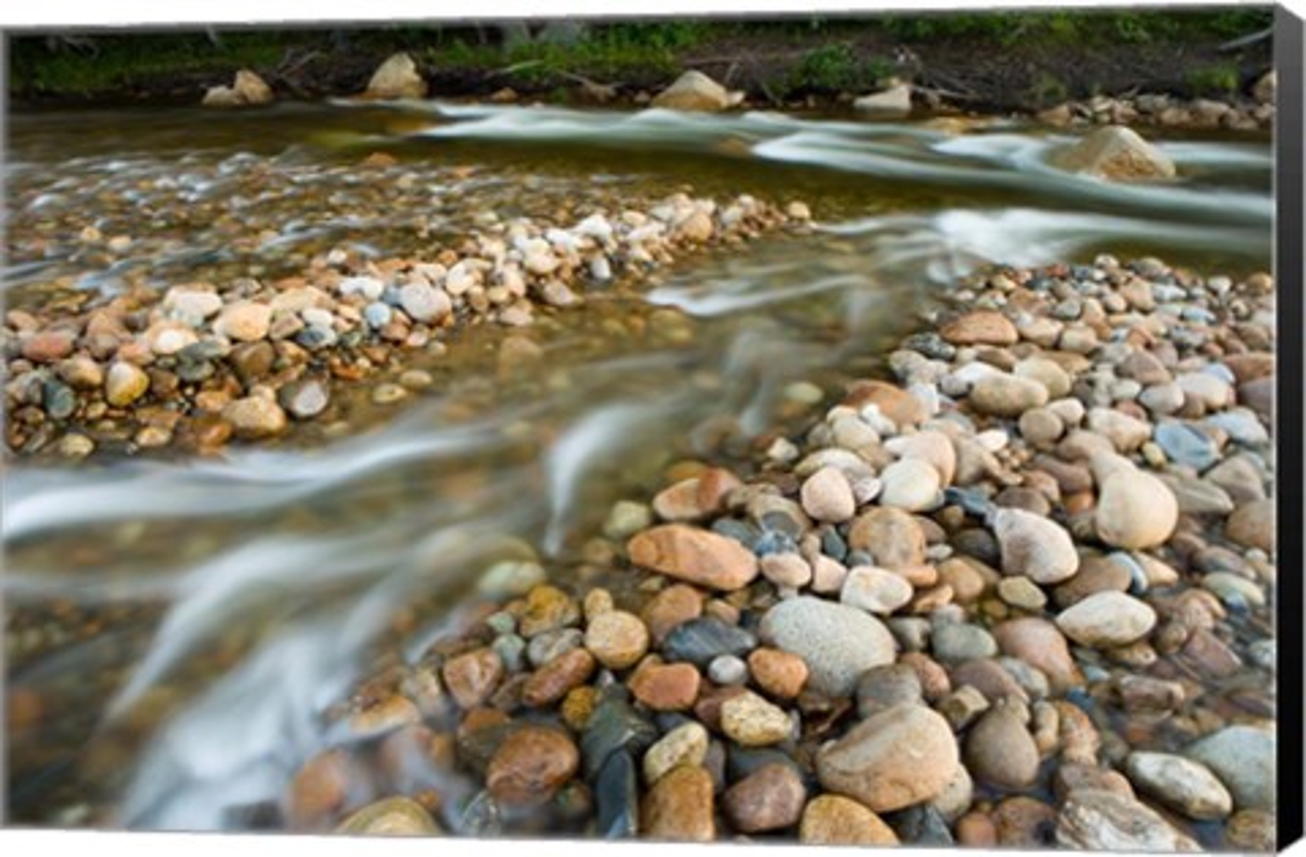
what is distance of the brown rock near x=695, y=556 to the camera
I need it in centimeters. 224
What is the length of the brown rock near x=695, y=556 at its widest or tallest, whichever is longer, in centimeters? 18
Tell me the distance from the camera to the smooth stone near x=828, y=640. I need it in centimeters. 215
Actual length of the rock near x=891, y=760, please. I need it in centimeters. 18
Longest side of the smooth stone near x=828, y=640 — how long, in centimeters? 18
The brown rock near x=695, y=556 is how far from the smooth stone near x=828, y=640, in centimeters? 22
